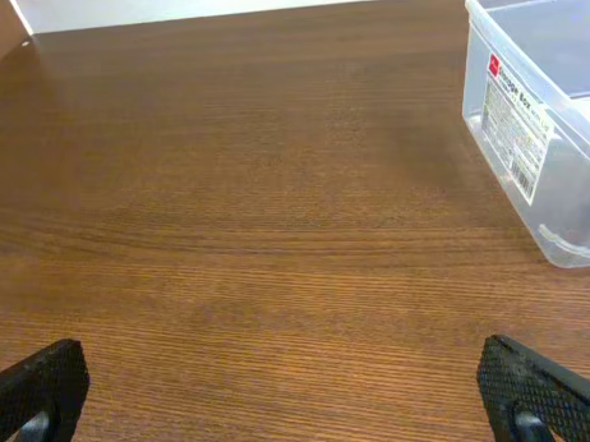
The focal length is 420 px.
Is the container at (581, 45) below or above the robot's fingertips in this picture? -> In the picture, the container at (581, 45) is above the robot's fingertips.
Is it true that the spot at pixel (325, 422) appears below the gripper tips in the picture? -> Yes.
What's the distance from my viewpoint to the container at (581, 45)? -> The depth is 30.8 cm.
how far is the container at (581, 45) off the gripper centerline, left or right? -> For the container at (581, 45): 22.2 cm right.
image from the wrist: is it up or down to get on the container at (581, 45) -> Go up.
